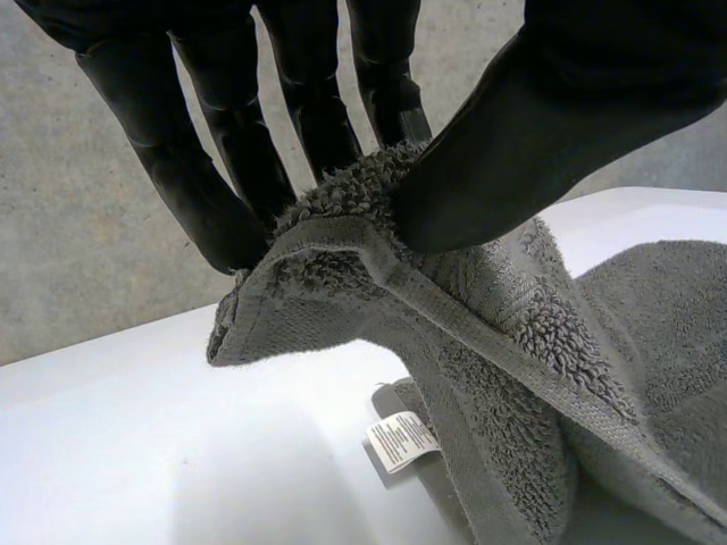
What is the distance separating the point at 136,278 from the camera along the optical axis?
0.646 metres

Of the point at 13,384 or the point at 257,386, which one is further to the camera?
the point at 13,384

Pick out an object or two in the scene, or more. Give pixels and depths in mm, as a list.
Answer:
- little white label (400, 441): 301 mm

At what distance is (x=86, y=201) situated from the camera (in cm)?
60.0

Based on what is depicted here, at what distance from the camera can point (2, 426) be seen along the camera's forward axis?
1.462ft

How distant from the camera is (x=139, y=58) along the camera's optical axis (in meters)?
0.103

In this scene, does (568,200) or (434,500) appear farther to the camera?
(568,200)

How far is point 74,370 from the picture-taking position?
0.546m

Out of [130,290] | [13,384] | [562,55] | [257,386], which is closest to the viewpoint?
[562,55]

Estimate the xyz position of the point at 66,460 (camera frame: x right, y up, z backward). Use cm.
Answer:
(-24.9, -15.4, -36.9)

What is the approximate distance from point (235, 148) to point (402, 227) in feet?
0.236

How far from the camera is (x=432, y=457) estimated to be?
29.3cm

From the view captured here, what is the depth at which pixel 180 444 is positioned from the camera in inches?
14.14

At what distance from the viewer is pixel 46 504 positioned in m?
0.323

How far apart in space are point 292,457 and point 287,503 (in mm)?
42

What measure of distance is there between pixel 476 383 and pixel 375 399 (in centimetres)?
23.5

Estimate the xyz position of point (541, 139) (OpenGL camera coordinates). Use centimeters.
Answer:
(2.8, 2.1, -6.9)

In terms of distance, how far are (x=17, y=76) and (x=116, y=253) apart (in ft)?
0.791
